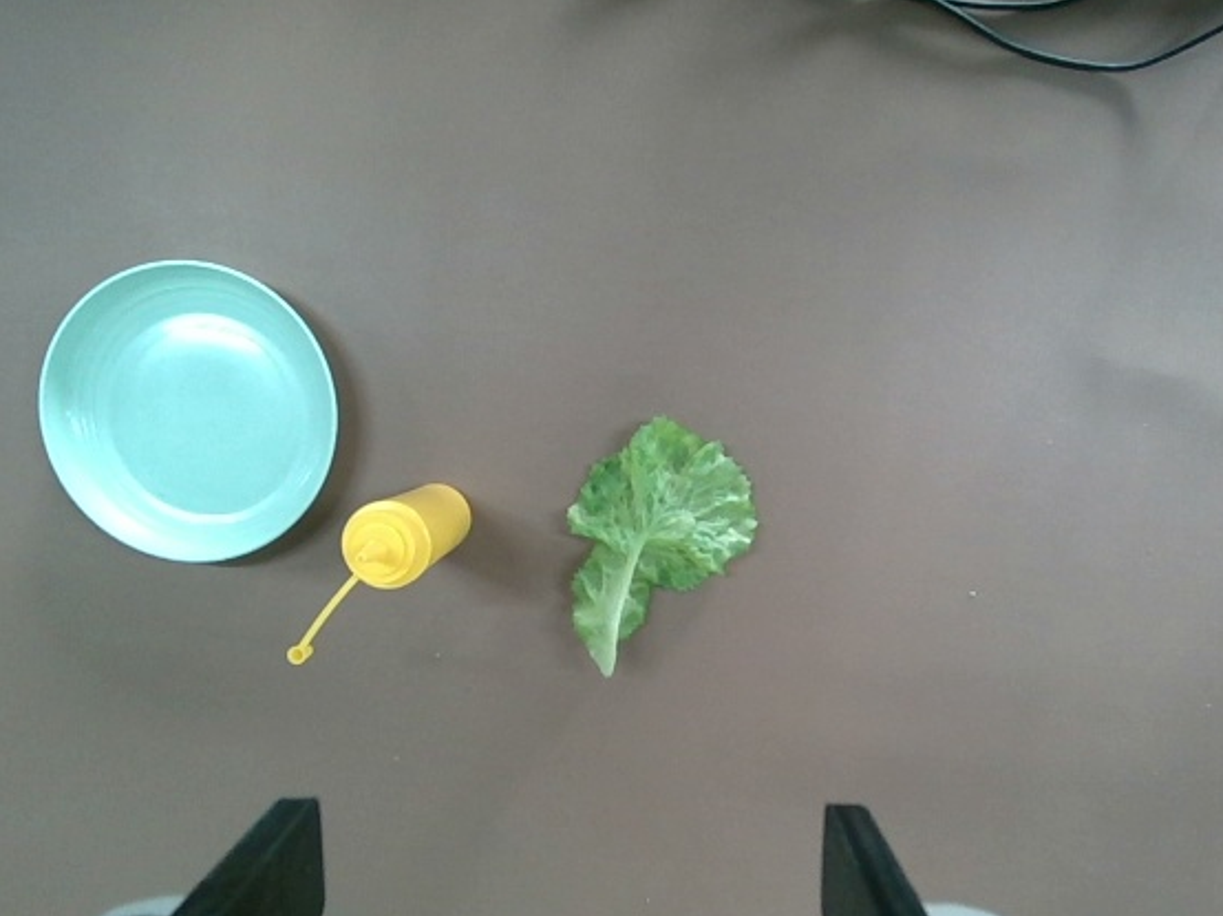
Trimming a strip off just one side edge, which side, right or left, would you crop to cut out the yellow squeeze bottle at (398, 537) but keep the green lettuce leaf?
left
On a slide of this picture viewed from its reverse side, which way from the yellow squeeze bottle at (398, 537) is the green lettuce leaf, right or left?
left
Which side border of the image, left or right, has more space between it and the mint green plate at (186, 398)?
right
